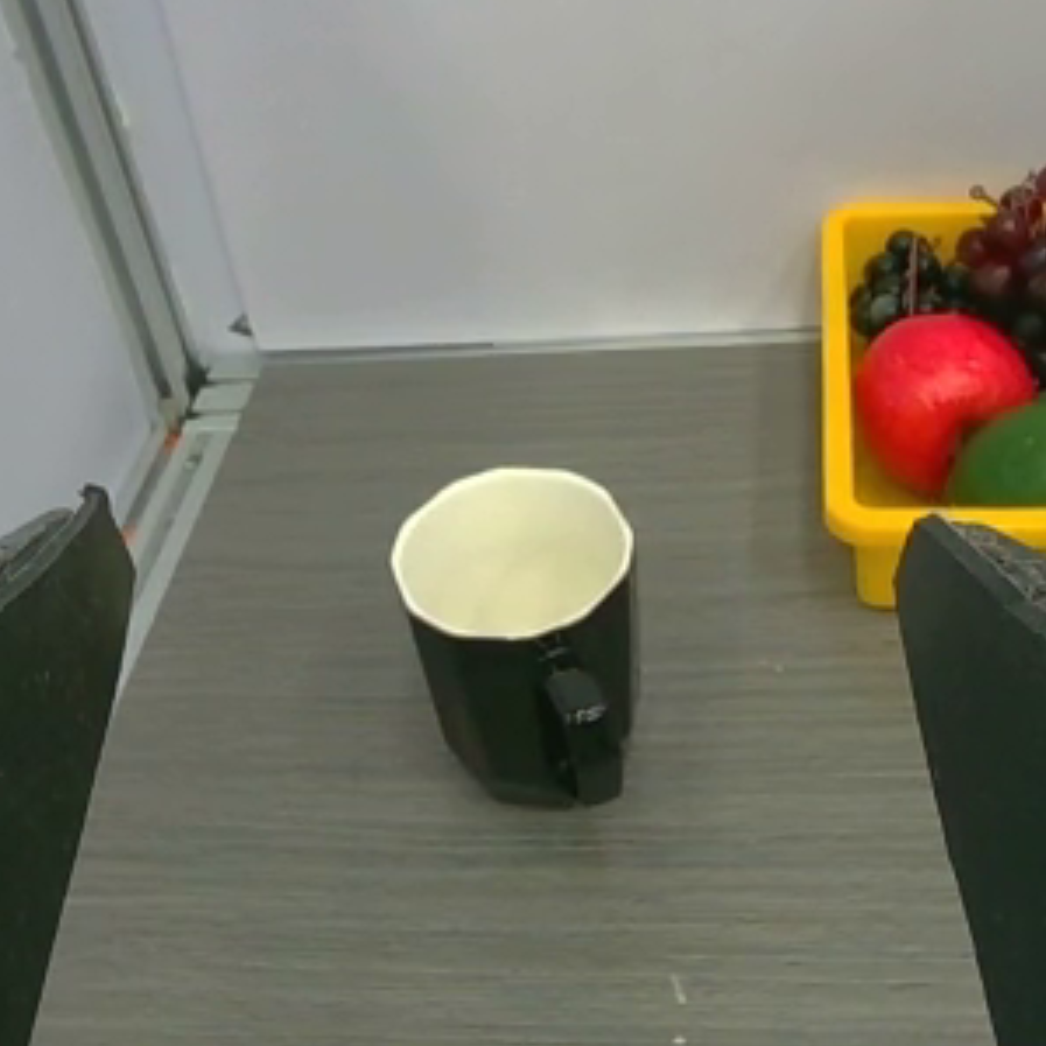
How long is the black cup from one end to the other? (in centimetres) 12.1cm
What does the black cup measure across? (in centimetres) 7.4cm
